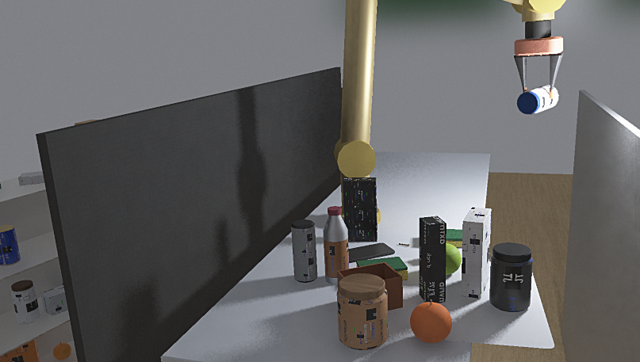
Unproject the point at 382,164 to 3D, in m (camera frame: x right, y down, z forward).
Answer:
(0.265, -0.070, 2.314)

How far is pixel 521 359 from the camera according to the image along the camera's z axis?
7.768ft

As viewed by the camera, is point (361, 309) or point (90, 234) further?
point (90, 234)

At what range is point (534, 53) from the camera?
4.902 ft

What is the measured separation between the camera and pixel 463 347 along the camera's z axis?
0.94 m

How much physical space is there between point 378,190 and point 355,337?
3.365 feet

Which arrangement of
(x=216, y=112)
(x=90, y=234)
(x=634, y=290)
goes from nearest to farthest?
(x=90, y=234) → (x=634, y=290) → (x=216, y=112)

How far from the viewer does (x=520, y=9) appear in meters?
1.50

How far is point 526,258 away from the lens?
1021 millimetres

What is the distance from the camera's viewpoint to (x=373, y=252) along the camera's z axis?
1.35 meters

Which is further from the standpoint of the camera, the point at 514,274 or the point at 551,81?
the point at 551,81

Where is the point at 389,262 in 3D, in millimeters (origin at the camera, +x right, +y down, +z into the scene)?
(158, 184, 1231)

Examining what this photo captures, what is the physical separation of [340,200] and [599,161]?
83.8cm

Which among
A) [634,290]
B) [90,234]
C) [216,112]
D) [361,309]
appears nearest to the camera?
[361,309]

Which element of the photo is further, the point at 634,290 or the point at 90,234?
the point at 634,290

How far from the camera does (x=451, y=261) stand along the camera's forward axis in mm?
1192

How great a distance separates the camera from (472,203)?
1.73 meters

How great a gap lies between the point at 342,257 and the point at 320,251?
0.21 m

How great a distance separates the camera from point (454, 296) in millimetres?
1123

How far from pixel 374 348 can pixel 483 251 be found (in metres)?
0.31

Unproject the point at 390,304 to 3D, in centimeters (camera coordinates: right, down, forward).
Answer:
(14.0, 24.4, 107.8)

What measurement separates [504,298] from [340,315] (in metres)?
0.33

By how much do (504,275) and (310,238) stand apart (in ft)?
1.34
